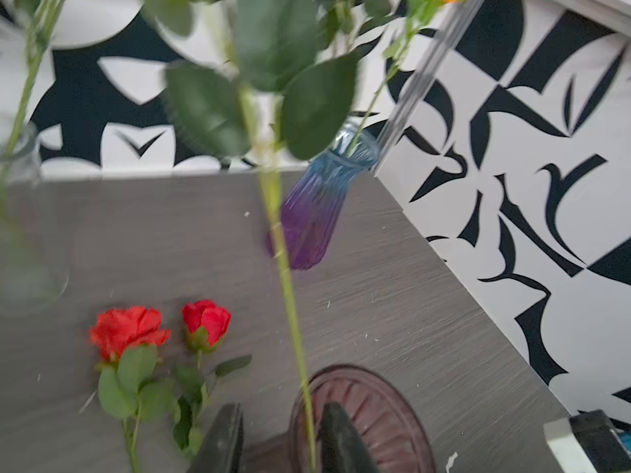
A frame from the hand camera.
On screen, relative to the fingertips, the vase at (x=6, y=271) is higher.
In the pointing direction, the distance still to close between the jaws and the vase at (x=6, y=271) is 9.6 inches.
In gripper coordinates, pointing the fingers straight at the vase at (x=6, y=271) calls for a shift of 11.2 inches left and 4.2 inches down.
